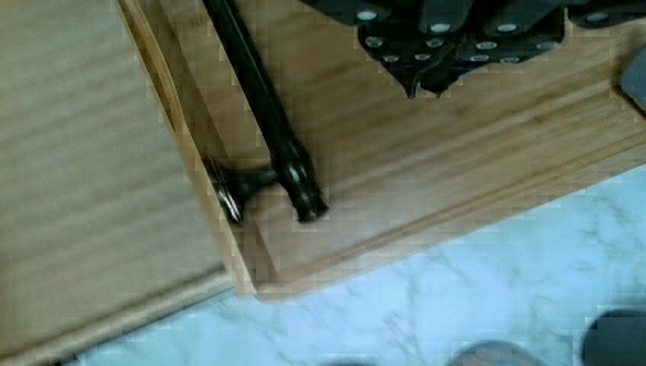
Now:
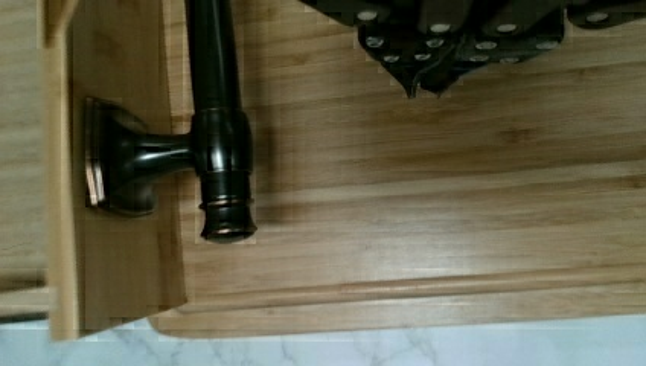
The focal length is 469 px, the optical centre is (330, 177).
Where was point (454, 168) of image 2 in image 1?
[429, 141]
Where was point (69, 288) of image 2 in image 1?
[242, 269]
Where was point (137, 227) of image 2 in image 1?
[248, 232]
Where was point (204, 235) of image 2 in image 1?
[301, 220]
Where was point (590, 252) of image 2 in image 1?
[524, 169]
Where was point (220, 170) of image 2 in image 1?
[297, 179]
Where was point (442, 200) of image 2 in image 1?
[427, 163]
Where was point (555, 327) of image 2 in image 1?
[516, 221]
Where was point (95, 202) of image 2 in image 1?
[234, 217]
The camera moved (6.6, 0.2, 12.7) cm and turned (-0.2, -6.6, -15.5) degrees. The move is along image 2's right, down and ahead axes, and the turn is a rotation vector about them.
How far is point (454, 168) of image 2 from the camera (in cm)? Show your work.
Match in image 1: (429, 141)
Lens distortion: small
Corrected for the turn = (429, 141) rotated by (0.2, 6.6, 15.5) degrees = (493, 174)
Disparity in x = 493 - 454 = 39 px
Pixels from centre = 493 - 330 = 163 px
Depth = (focal length * move right - pixels from centre * move ahead) / disparity = (469 * 6.6 - 163 * 12.7) / 39 = (3095.4 - 2070.1) / 39 = 1025.3 / 39 = 26.3 cm
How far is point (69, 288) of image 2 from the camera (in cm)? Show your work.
Match in image 1: (242, 269)
Lens distortion: small
Corrected for the turn = (242, 269) rotated by (0.2, 6.6, 15.5) degrees = (276, 247)
Disparity in x = 276 - 69 = 207 px
Pixels from centre = 276 - 330 = -54 px
Depth = (focal length * move right - pixels from centre * move ahead) / disparity = (469 * 6.6 - (-54) * 12.7) / 207 = (3095.4 - (-685.8)) / 207 = 3781.2 / 207 = 18.3 cm
